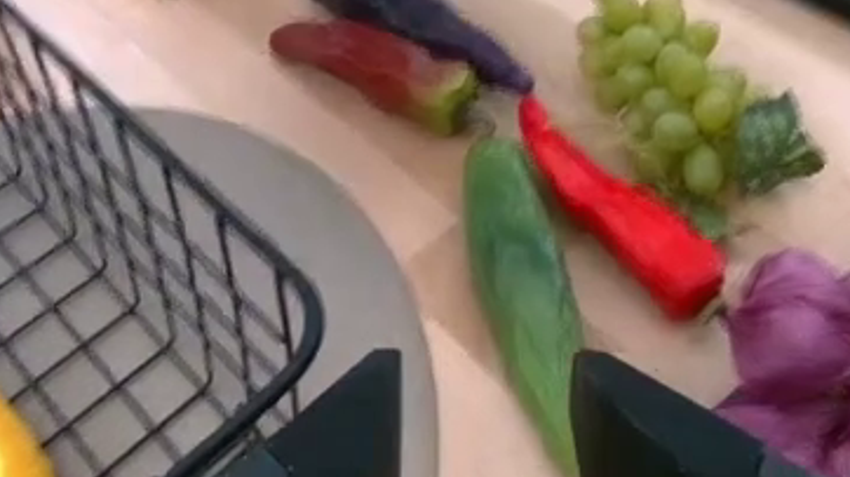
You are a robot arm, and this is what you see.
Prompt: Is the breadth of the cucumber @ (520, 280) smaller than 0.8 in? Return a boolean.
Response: false

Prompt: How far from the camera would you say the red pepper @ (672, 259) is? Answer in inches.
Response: about 12.4 in

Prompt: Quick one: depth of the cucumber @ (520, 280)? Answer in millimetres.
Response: about 308 mm

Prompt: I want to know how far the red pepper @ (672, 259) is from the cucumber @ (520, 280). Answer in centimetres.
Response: about 6.5 cm

